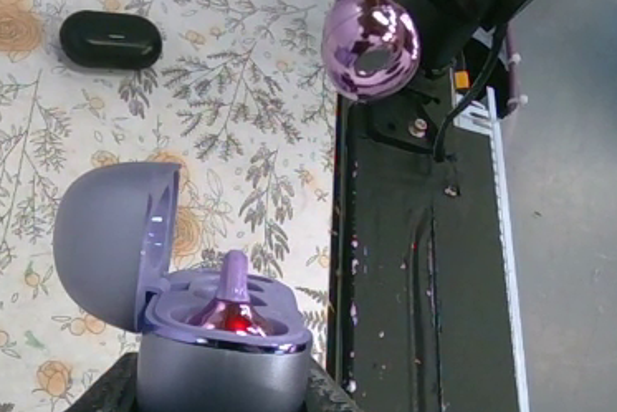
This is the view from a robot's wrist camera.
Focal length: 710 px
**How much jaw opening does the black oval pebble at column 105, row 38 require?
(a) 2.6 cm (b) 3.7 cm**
(b)

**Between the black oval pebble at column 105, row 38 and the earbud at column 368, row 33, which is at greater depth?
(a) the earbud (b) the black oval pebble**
(b)

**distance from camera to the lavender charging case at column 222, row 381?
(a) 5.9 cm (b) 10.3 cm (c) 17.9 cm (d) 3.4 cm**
(b)

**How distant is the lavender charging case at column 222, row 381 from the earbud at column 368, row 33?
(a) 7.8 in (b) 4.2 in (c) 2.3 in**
(c)

